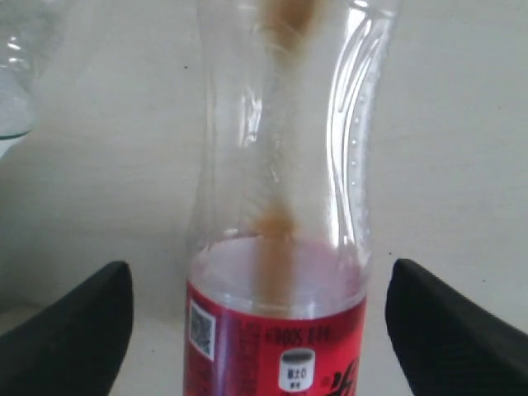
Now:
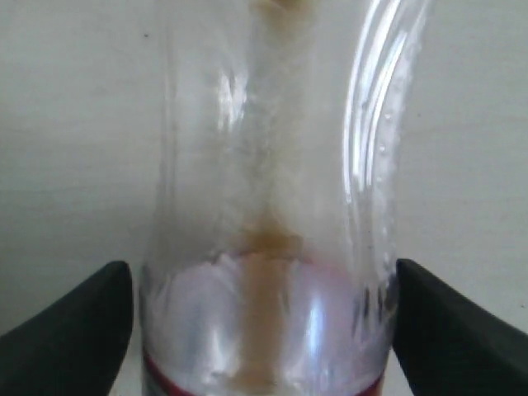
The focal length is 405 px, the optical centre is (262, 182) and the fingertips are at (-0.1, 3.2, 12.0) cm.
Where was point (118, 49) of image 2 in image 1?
[165, 77]
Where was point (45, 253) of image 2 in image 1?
[107, 234]
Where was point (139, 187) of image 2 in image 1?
[177, 182]
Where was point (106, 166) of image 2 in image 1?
[154, 165]
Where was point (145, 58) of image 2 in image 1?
[185, 84]
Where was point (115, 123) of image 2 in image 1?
[161, 132]
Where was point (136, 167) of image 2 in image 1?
[177, 166]
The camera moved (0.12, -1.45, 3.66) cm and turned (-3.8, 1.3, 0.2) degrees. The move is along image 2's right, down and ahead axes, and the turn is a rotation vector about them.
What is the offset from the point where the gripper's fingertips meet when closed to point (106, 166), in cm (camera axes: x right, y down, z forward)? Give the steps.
Match in image 1: (154, 165)
Lens distortion: small
Without the rotation = (154, 165) rotated by (3.8, -1.3, -0.2) degrees = (143, 138)
Disparity in x = 143 - 106 = 37 px
Pixels from centre = 143 - 262 = -119 px
Depth = (focal length · move right - pixels from centre · move ahead) / disparity = (405 · 0.12 - (-119) · 3.66) / 37 = (48.6 - (-435.54)) / 37 = 484.14 / 37 = 13.1 cm
Right of the camera = (x - centre x) · depth / focal length = (106 - 262) · 13.1 / 405 = -5.0 cm
Down from the camera = (y - centre y) · depth / focal length = (166 - 182) · 13.1 / 405 = -0.5 cm
From the fingertips = (right, down, depth) - fingertips = (-5.0, -0.5, 13.1) - (-0.1, 3.2, 12.0) = (-4.9, -3.7, 1.1) cm
Between the fingers? no
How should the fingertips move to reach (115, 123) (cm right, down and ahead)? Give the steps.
Match in image 1: (161, 132)
Lens distortion: small
Without the rotation = (161, 132) rotated by (3.8, -1.3, -0.2) degrees = (150, 104)
Disparity in x = 150 - 115 = 35 px
Pixels from centre = 150 - 262 = -112 px
Depth = (focal length · move right - pixels from centre · move ahead) / disparity = (405 · 0.12 - (-112) · 3.66) / 35 = (48.6 - (-409.92)) / 35 = 458.52 / 35 = 13.1 cm
Right of the camera = (x - centre x) · depth / focal length = (115 - 262) · 13.1 / 405 = -4.8 cm
Down from the camera = (y - centre y) · depth / focal length = (123 - 182) · 13.1 / 405 = -1.9 cm
From the fingertips = (right, down, depth) - fingertips = (-4.8, -1.9, 13.1) - (-0.1, 3.2, 12.0) = (-4.7, -5.1, 1.1) cm
Between the fingers? no
